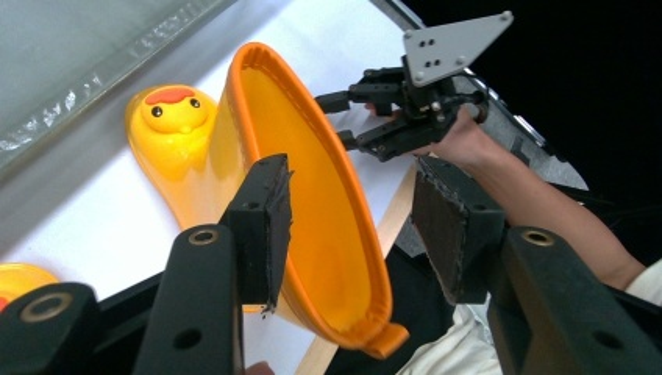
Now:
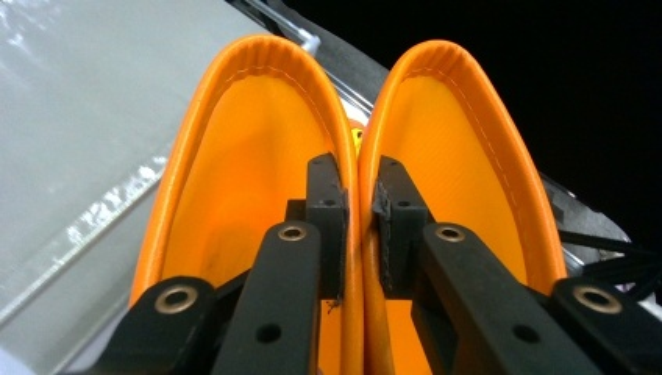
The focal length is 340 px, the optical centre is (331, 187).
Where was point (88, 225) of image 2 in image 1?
out of view
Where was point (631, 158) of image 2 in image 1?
[614, 103]
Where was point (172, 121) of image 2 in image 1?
out of view
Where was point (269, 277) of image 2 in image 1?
on the gripper
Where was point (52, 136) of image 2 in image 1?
out of view
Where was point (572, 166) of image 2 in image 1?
[551, 109]
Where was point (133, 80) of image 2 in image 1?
out of view
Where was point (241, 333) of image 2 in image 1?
on the gripper
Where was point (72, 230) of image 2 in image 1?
out of view
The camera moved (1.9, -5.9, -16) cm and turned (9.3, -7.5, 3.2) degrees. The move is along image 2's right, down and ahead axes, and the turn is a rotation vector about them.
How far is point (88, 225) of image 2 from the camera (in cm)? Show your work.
Match in image 1: out of view, so can't triangulate
Depth by eye ≈ 43.3 cm
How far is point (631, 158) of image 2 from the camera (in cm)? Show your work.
Match in image 1: (614, 103)
Lens distortion: small
Without the rotation = (614, 103) rotated by (-9.3, 7.5, -3.2) degrees = (683, 135)
Shift in x = 683 - 631 = 52 px
Pixels from centre = 683 - 331 = 352 px
Depth = (focal length × move right - pixels from centre × move ahead) / shift = (340 × 1.9 - 352 × (-16)) / 52 = (646 - (-5632)) / 52 = 6278 / 52 = 120.7 cm
